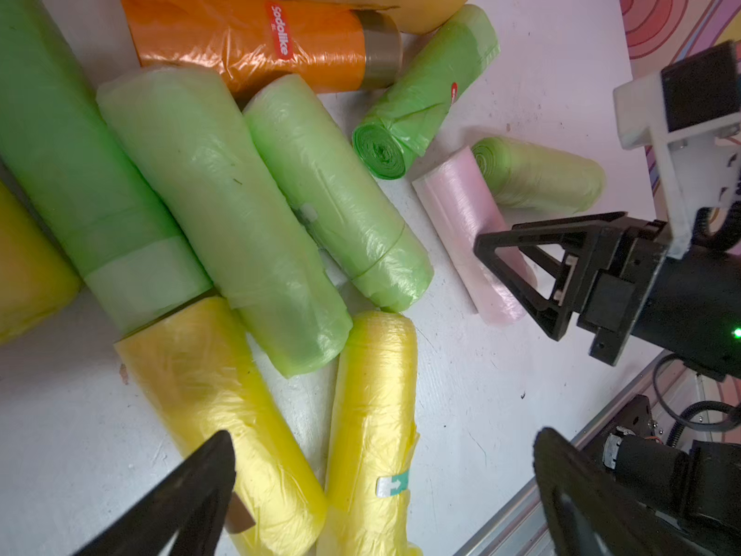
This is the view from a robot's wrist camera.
**Question:** Where does the orange roll seen at x=262, y=43 sit, left or right, with respect to the gripper?
**Answer:** left

**Question:** Where does the pink roll seen at x=459, y=211 sit, left or right, with respect to the gripper?
**Answer:** right

**Question:** how much further forward from the jaw tips to the orange roll seen at x=262, y=43
(Unit: millimeters) A rough figure will do.
**Answer:** 130

**Question:** camera to the pink roll seen at x=459, y=211 distance pls
(Unit: millimeters) A rough figure will do.
**Answer:** 221

**Question:** Should the gripper go up or down in the onboard camera view so it's aimed squarely at the pink roll seen at x=459, y=211?
**Answer:** up

**Question:** In the wrist cam view, is the orange roll seen at x=262, y=43 up or down from where the gripper points, and by how much (millimeters)? A rough figure will do.
**Answer:** 115 up

